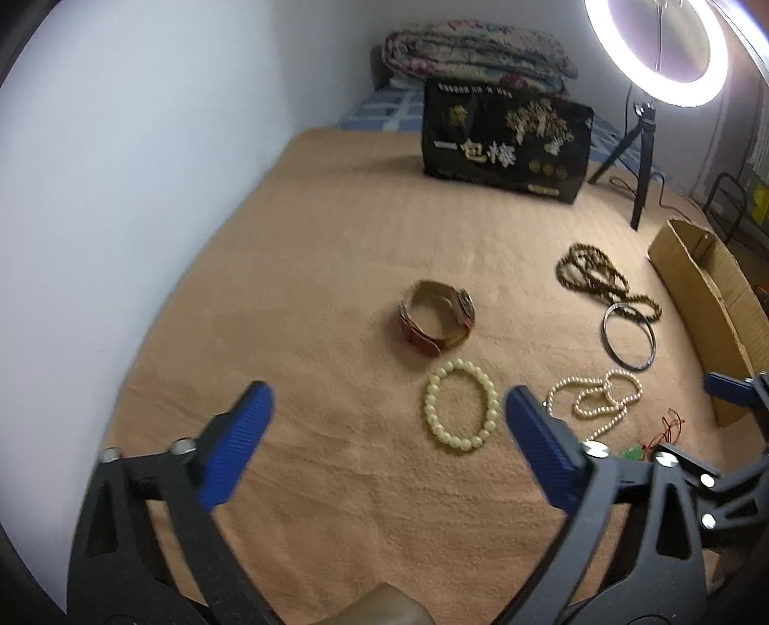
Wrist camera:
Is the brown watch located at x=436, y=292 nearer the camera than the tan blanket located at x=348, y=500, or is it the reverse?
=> The tan blanket
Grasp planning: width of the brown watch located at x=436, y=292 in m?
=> 0.059 metres
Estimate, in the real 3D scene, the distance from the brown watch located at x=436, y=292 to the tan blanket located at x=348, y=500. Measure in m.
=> 0.172 metres
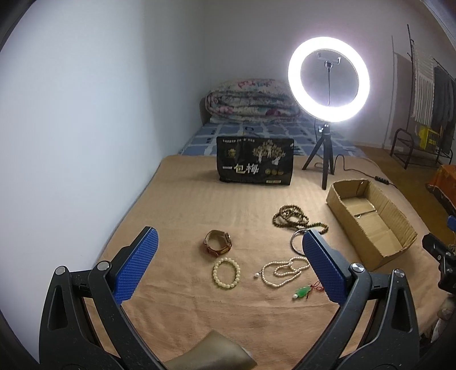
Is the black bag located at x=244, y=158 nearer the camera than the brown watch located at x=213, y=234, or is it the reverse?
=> The brown watch
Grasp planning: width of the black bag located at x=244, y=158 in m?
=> 0.140 metres
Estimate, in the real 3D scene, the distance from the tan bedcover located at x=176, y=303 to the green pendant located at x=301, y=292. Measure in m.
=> 0.224 metres
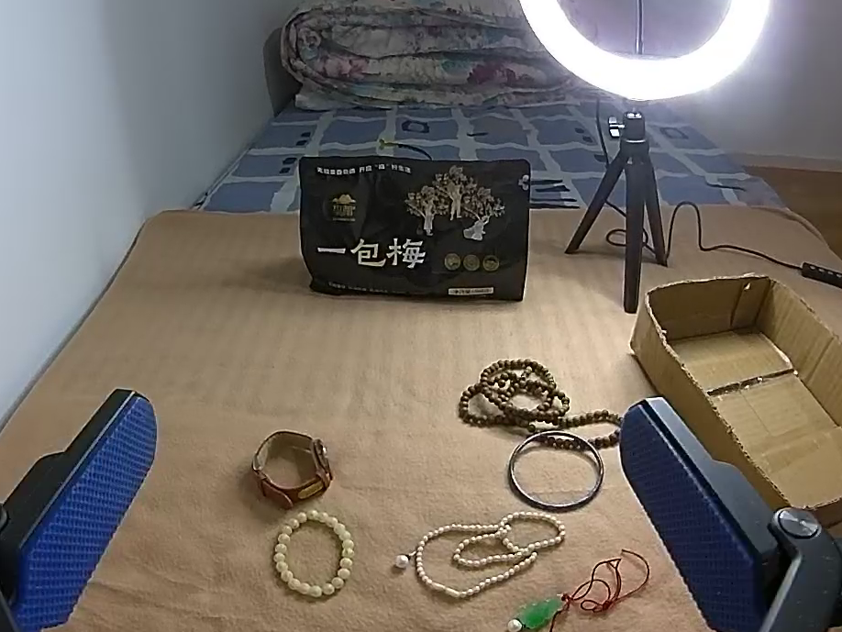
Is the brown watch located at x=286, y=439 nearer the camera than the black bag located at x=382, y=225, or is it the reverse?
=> The brown watch
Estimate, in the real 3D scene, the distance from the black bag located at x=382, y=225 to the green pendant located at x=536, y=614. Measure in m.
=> 0.393 metres
